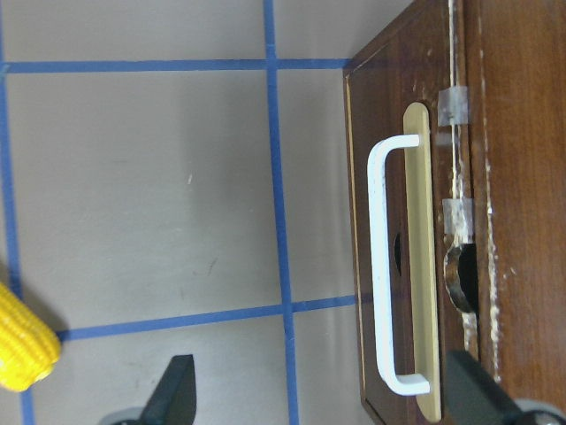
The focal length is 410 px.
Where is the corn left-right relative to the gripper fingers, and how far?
220 mm left.
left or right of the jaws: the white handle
Right.
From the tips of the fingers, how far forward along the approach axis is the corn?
~162 mm.
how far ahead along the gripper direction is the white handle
~89 mm.
